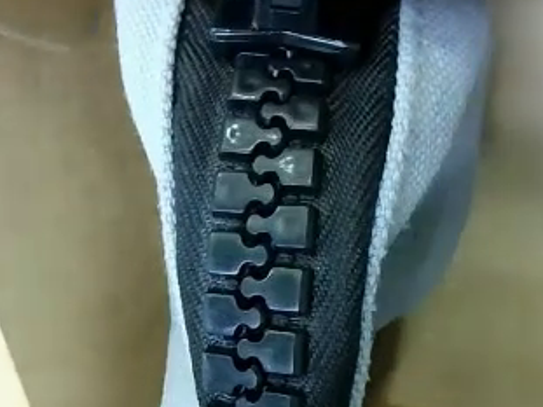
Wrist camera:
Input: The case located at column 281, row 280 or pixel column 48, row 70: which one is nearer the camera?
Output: case located at column 281, row 280
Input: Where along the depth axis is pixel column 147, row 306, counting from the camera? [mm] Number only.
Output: 214
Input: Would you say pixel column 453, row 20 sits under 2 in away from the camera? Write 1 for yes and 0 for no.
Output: 0
